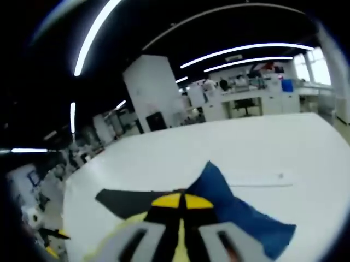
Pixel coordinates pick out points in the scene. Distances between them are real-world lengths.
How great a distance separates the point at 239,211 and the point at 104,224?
40.8 centimetres

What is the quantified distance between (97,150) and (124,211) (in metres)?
5.39

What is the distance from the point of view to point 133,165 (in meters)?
0.63

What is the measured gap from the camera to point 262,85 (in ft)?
12.21

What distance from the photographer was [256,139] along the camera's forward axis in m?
0.44

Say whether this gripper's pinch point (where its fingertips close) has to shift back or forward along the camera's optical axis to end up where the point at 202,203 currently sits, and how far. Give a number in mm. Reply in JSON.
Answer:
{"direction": "back", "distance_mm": 37}

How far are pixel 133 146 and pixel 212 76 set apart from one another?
616.5cm

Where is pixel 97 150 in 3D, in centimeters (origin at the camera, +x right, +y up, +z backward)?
(-383.7, -40.0, -427.6)

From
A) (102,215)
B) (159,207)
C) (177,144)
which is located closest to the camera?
(159,207)

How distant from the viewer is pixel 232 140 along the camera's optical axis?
0.52 m

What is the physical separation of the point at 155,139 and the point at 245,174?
31.98 inches

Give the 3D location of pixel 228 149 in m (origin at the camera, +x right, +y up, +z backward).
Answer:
(0.205, -0.035, -0.463)

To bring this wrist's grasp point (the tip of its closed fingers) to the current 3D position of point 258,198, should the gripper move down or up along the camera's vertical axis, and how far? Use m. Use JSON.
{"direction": "down", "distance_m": 0.083}

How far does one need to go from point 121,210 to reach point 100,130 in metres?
5.45

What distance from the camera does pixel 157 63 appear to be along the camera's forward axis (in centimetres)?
255.5

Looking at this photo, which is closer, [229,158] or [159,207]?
[159,207]

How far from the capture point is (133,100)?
9.498ft

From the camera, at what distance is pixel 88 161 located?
3.867 feet

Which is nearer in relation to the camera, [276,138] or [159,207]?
[159,207]

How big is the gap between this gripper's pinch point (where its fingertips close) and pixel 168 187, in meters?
0.27

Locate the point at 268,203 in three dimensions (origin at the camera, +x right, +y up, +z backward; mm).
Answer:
(202, -145, -178)

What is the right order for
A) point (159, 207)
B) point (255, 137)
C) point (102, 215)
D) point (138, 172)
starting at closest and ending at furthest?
point (159, 207), point (102, 215), point (255, 137), point (138, 172)

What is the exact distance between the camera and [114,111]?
489.6 centimetres

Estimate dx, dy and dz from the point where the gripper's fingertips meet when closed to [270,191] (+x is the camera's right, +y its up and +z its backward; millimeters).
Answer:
(214, -72, -74)

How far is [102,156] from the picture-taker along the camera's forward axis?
1117 millimetres

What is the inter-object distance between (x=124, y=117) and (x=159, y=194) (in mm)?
5305

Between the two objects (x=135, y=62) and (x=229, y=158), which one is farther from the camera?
(x=135, y=62)
